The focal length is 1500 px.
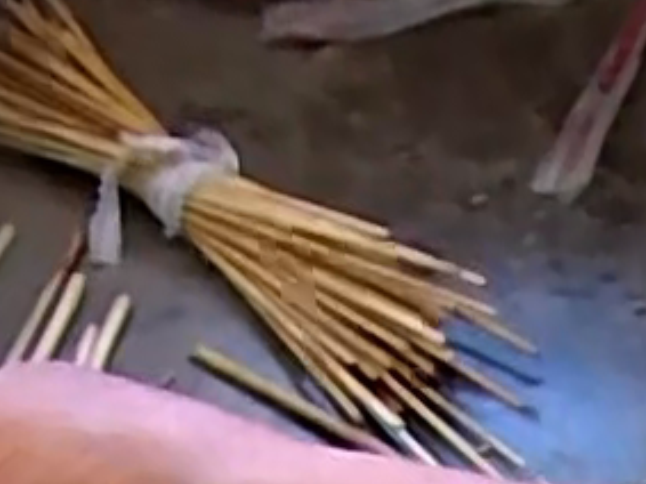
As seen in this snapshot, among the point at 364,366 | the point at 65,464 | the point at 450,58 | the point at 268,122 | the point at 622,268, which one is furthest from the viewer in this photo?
the point at 450,58

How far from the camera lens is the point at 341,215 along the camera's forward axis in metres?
1.07

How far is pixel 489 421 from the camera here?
1.01 m

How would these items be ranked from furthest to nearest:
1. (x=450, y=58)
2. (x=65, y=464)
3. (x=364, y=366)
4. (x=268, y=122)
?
(x=450, y=58)
(x=268, y=122)
(x=364, y=366)
(x=65, y=464)

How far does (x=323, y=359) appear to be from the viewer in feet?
3.38

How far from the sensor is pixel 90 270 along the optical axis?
1.13 meters

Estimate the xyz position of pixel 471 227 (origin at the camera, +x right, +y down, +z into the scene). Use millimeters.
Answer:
(121, -12, 1219)

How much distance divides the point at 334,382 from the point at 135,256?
212 millimetres

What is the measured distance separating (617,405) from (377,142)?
13.90 inches

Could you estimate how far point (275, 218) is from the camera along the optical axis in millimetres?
1098

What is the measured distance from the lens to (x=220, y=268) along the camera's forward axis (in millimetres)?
1112

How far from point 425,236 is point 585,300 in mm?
181

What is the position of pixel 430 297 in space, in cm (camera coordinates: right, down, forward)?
(7.4, 3.8, 102.7)

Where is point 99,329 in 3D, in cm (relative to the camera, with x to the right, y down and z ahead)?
(-15.8, 6.2, 108.5)

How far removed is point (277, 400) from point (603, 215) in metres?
0.33

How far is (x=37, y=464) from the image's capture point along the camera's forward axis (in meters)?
0.28

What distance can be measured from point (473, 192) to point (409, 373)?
0.24 meters

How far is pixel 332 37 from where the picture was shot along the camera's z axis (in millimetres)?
1364

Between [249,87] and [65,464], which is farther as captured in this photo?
[249,87]

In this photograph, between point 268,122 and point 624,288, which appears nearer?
point 624,288

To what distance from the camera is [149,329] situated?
108.8 cm

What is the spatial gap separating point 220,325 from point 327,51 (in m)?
0.34

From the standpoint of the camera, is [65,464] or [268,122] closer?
[65,464]
